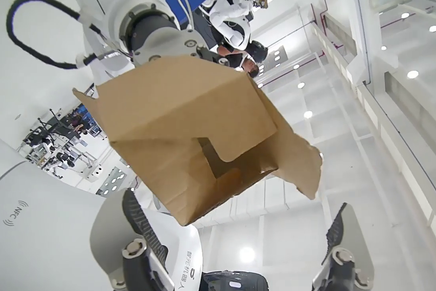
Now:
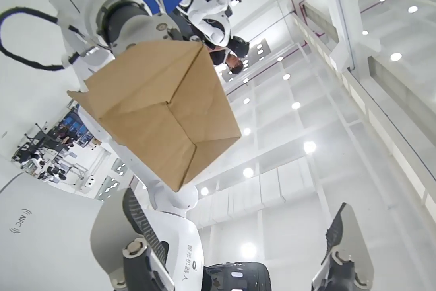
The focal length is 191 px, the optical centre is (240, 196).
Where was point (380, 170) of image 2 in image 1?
[387, 187]
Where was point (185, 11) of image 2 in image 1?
[207, 12]
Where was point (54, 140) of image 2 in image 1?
[66, 127]
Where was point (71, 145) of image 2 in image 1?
[84, 132]
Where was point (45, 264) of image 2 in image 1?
[37, 260]
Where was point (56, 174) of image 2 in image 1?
[65, 160]
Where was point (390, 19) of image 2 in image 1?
[410, 36]
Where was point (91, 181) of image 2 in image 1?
[98, 171]
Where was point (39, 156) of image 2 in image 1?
[50, 141]
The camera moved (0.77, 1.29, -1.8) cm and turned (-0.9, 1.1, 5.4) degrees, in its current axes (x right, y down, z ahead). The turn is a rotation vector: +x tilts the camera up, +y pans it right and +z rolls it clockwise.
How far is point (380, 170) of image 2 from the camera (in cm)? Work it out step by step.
In image 1: (387, 187)
Lens distortion: too large to triangulate
Estimated depth ≈ 434.8 cm
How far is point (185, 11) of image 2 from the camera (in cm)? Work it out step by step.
In image 1: (207, 12)
Lens distortion: too large to triangulate
Estimated depth ≈ 179.5 cm
